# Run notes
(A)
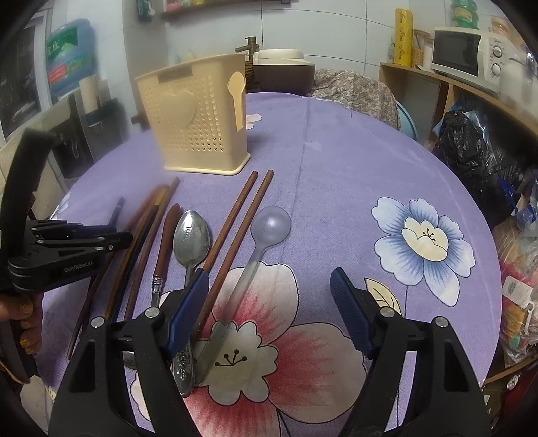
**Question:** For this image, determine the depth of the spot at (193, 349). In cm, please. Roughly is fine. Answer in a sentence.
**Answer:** That's 12 cm.

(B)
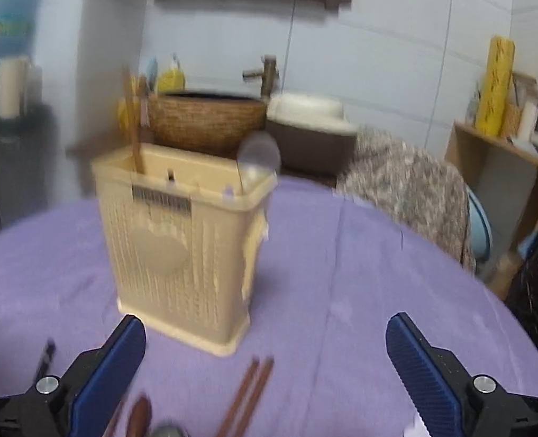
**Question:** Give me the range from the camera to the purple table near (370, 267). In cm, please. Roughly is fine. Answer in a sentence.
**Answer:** That's 43 cm.

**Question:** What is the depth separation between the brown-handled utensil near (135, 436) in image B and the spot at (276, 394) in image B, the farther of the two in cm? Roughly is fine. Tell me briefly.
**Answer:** 7 cm more distance.

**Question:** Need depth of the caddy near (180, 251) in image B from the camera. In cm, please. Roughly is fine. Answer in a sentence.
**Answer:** The camera is 24 cm from the caddy near (180, 251) in image B.

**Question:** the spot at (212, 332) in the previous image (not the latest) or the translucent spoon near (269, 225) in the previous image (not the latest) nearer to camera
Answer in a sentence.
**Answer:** The spot at (212, 332) in the previous image (not the latest) is the nearer one.

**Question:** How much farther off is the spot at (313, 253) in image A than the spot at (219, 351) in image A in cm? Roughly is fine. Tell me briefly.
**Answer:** Roughly 6 cm farther from the camera.

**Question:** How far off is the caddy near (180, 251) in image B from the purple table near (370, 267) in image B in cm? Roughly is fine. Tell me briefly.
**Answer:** Close to 29 cm.

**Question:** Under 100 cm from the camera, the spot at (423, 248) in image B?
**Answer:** yep

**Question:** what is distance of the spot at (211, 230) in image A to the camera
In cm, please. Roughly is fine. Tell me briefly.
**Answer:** Roughly 20 cm.

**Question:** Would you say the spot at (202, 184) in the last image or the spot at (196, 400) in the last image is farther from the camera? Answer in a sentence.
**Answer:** The spot at (202, 184) in the last image, it's more distant.

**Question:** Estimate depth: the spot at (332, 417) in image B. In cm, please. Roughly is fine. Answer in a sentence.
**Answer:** The spot at (332, 417) in image B sits about 23 cm away.

